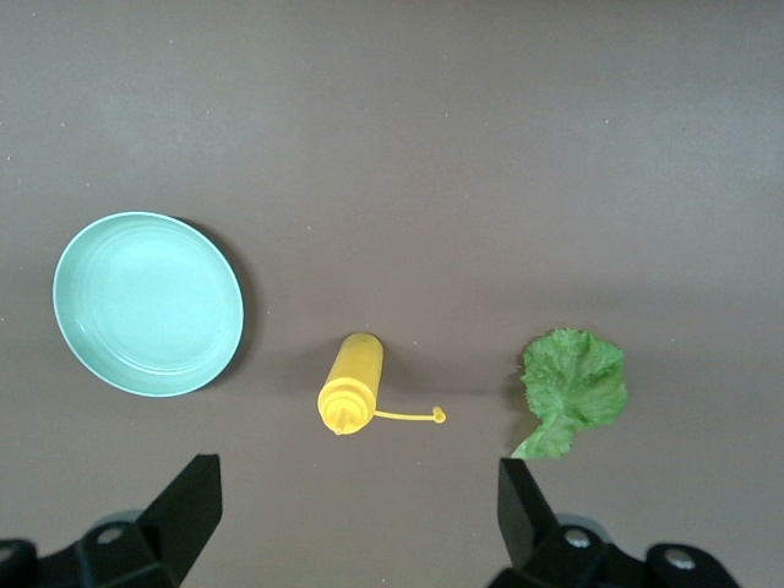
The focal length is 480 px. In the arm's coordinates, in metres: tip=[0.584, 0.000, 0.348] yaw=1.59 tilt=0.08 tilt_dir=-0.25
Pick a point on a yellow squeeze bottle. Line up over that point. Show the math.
Yellow squeeze bottle: pixel (349, 392)
Going straight down, the gripper lands at: (388, 290)
Error right in the picture ≈ -0.028 m
Error up in the picture ≈ -0.055 m
Picture right, in the arm's axes = (cos(yaw), sin(yaw)) = (cos(1.59), sin(1.59)) = (-0.019, 1.000)
Picture up, in the arm's axes = (-sin(yaw), cos(yaw)) = (-1.000, -0.019)
Move = error right × picture right + error up × picture up = -0.028 × (-0.019, 1.000) + (-0.055) × (-1.000, -0.019) = (0.056, -0.027) m
New position = tip + move = (0.584, 0.000) + (0.056, -0.027) = (0.640, -0.027) m
Distance to move = √(0.056² + (-0.027)²) = 0.062 m
Lined up before moving (within 0.02 m)? 0.062 ≥ 0.02, so no
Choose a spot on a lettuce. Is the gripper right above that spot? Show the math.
Lettuce: pixel (572, 379)
Going straight down, the gripper lands at: (388, 290)
Error right in the picture ≈ 0.200 m
Error up in the picture ≈ -0.098 m
Picture right, in the arm's axes = (cos(yaw), sin(yaw)) = (cos(1.59), sin(1.59)) = (-0.019, 1.000)
Picture up, in the arm's axes = (-sin(yaw), cos(yaw)) = (-1.000, -0.019)
Move = error right × picture right + error up × picture up = 0.200 × (-0.019, 1.000) + (-0.098) × (-1.000, -0.019) = (0.094, 0.202) m
New position = tip + move = (0.584, 0.000) + (0.094, 0.202) = (0.678, 0.202) m
Distance to move = √(0.094² + 0.202²) = 0.223 m
Lined up (within 0.02 m)? 0.223 ≥ 0.02, so no
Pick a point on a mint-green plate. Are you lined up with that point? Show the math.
Mint-green plate: pixel (145, 293)
Going straight down, the gripper lands at: (388, 290)
Error right in the picture ≈ -0.260 m
Error up in the picture ≈ 0.000 m
Picture right, in the arm's axes = (cos(yaw), sin(yaw)) = (cos(1.59), sin(1.59)) = (-0.019, 1.000)
Picture up, in the arm's axes = (-sin(yaw), cos(yaw)) = (-1.000, -0.019)
Move = error right × picture right + error up × picture up = -0.260 × (-0.019, 1.000) + 0.000 × (-1.000, -0.019) = (0.005, -0.260) m
New position = tip + move = (0.584, 0.000) + (0.005, -0.260) = (0.589, -0.260) m
Distance to move = √(0.005² + (-0.260)²) = 0.260 m
Lined up (within 0.02 m)? 0.260 ≥ 0.02, so no
